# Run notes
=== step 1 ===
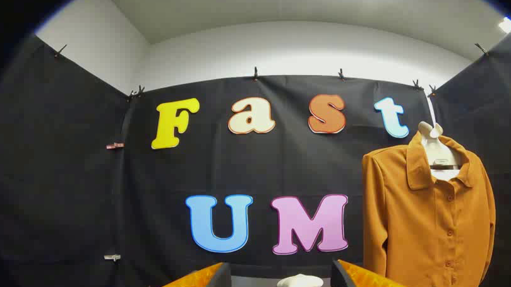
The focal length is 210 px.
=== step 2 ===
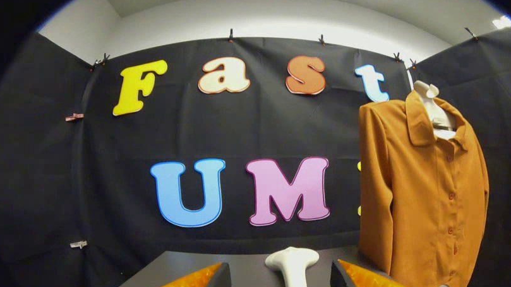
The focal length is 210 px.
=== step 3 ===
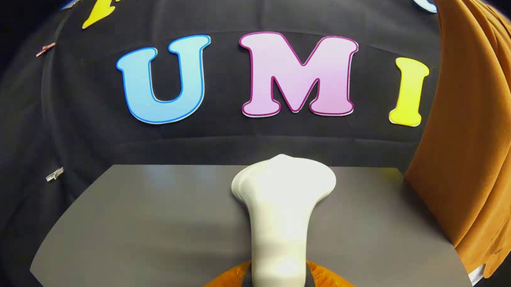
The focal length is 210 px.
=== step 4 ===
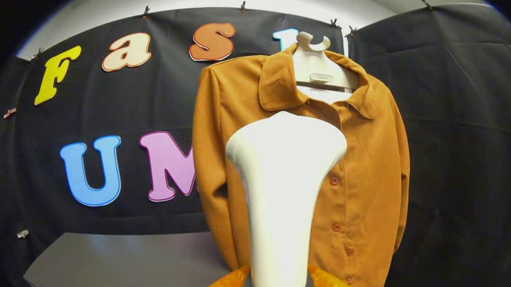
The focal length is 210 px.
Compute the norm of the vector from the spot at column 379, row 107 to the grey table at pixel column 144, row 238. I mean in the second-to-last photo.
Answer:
0.72 meters
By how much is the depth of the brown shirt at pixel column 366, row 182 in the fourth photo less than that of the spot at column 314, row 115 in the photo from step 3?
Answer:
0.28 meters
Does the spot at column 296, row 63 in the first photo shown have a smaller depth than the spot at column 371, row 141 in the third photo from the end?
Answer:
no
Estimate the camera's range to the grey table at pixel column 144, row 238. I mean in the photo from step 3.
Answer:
0.17 meters
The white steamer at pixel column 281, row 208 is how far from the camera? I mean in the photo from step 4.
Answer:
0.11 meters
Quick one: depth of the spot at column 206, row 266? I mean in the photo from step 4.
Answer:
0.29 meters
